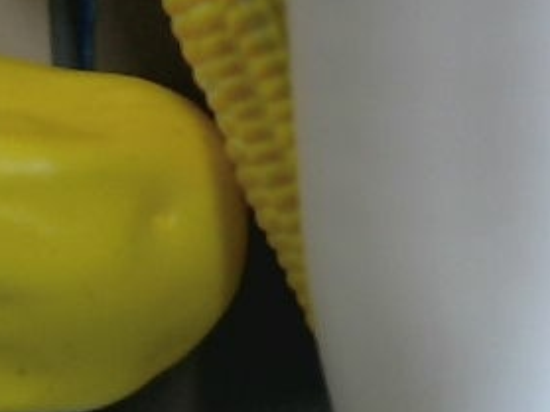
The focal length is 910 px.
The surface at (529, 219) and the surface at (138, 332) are 71 mm apart.
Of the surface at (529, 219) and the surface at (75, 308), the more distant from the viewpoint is the surface at (75, 308).
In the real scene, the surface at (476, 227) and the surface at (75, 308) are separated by 69 mm, point to point.
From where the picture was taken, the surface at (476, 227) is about 100 mm away.
